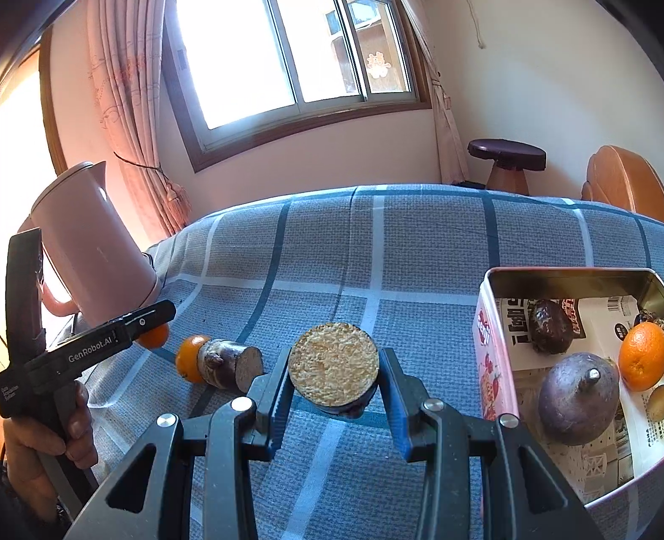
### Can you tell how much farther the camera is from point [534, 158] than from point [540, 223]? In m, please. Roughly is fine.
1.03m

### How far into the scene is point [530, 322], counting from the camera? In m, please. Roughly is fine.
0.13m

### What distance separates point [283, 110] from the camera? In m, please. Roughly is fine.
1.12m

